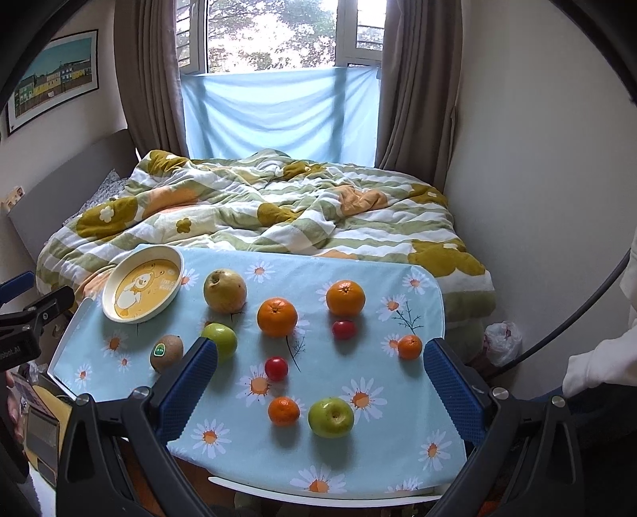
Out of pixel 467,423 and pixel 391,365, which is closer in? Return JSON. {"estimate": "pixel 467,423"}
What depth would a depth sensor at the camera report for pixel 170,400? Measure in inches. Return JSON. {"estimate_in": 2.6}
What's the camera's distance to pixel 300,206? Measure in inches. Return JSON. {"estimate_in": 37.0}
I want to know how far pixel 236,158 is from the camera. Measure in inches. Return JSON. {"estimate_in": 59.3}
Is pixel 441,112 less than 63 in from the camera? Return JSON. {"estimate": true}
How far is pixel 495,229 from where the picture was taken? Measure in inches. Return JSON. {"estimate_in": 30.1}
